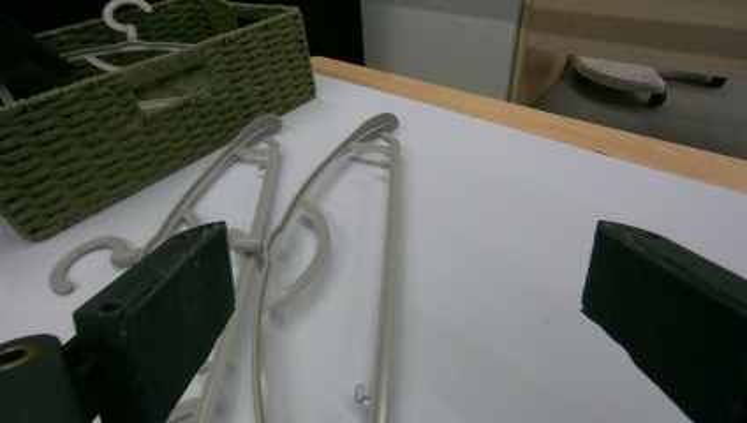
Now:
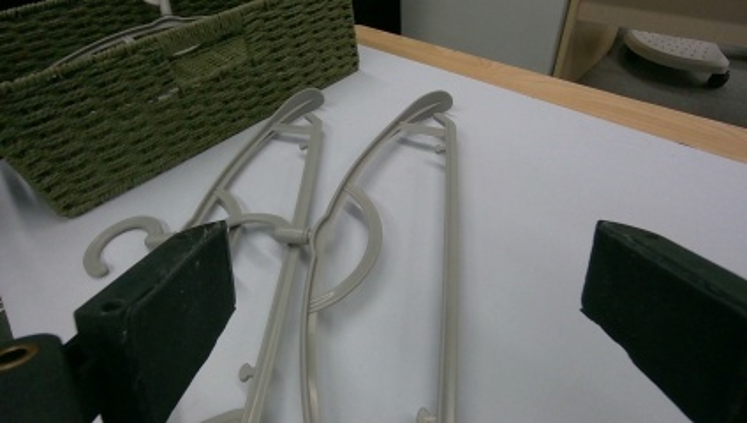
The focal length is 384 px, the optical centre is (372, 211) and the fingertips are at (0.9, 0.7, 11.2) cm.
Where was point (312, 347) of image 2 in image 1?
[263, 340]
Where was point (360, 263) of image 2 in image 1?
[308, 266]
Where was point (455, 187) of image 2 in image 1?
[398, 197]
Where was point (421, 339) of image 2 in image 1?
[363, 328]
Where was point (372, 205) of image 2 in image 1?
[322, 216]
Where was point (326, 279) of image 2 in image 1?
[280, 281]
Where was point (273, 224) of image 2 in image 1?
[232, 237]
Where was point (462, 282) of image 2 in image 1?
[401, 279]
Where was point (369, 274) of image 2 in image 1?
[316, 275]
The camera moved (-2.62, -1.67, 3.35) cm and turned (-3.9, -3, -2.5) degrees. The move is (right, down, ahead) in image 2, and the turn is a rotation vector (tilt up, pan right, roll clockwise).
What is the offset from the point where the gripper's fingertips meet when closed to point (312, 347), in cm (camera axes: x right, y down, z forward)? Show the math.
In image 1: (263, 340)
Lens distortion: small
Corrected for the turn = (263, 340) rotated by (3.9, 3, 2.5) degrees = (282, 306)
Shift in y = 306 - 347 = -41 px
Pixels from centre = 306 - 211 = 95 px
Depth = (focal length * move down - pixels from centre * move ahead) / shift = (384 * (-1.67) - 95 * 3.35) / (-41) = (-641.28 - 318.25) / (-41) = -959.53 / (-41) = 23.4 cm
Right of the camera = (x - centre x) * depth / focal length = (312 - 372) * 23.4 / 384 = -3.7 cm
Down from the camera = (y - centre y) * depth / focal length = (347 - 211) * 23.4 / 384 = 8.3 cm
From the fingertips = (right, down, depth) - fingertips = (-3.7, 8.3, 23.4) - (0.9, 0.7, 11.2) = (-4.6, 7.6, 12.2) cm
Between the fingers? no
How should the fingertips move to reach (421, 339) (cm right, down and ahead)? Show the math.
In image 1: (363, 328)
Lens distortion: small
Corrected for the turn = (363, 328) rotated by (3.9, 3, 2.5) degrees = (379, 300)
Shift in x = 379 - 421 = -42 px
Pixels from centre = 379 - 372 = 7 px
Depth = (focal length * move right - pixels from centre * move ahead) / shift = (384 * (-2.62) - 7 * 3.35) / (-42) = (-1006.08 - 23.45) / (-42) = -1029.53 / (-42) = 24.5 cm
Right of the camera = (x - centre x) * depth / focal length = (421 - 372) * 24.5 / 384 = 3.1 cm
Down from the camera = (y - centre y) * depth / focal length = (339 - 211) * 24.5 / 384 = 8.2 cm
From the fingertips = (right, down, depth) - fingertips = (3.1, 8.2, 24.5) - (0.9, 0.7, 11.2) = (2.2, 7.5, 13.3) cm
Between the fingers? no
